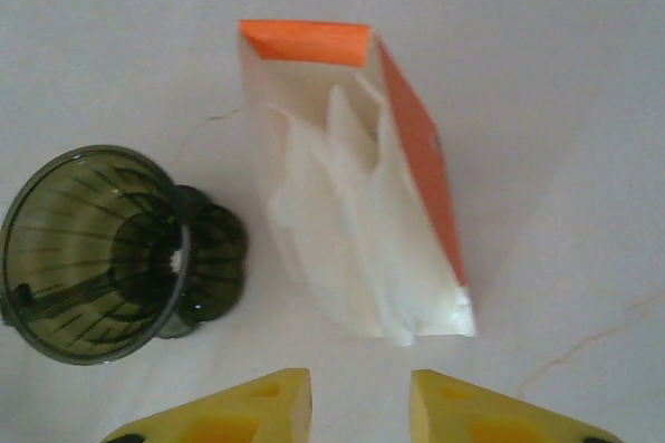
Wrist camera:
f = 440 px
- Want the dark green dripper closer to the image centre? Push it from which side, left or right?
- Left.
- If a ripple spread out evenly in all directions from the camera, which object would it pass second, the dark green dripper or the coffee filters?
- The dark green dripper.
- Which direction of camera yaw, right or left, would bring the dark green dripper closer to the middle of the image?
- Left.
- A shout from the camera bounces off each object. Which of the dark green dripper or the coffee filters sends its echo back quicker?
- The coffee filters.
